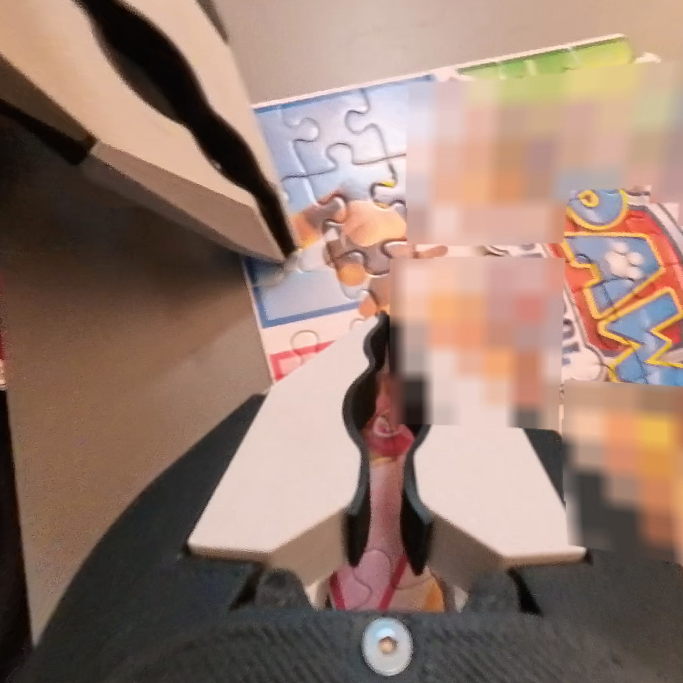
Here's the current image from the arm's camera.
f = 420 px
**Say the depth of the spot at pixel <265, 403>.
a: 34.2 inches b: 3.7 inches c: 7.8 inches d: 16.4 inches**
b: 3.7 inches

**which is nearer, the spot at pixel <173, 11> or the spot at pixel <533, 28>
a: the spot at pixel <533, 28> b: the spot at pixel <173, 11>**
b: the spot at pixel <173, 11>

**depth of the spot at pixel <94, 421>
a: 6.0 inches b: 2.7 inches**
a: 6.0 inches

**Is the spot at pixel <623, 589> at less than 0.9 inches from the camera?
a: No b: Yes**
a: No

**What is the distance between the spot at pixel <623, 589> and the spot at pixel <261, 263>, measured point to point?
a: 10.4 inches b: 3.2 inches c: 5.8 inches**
c: 5.8 inches

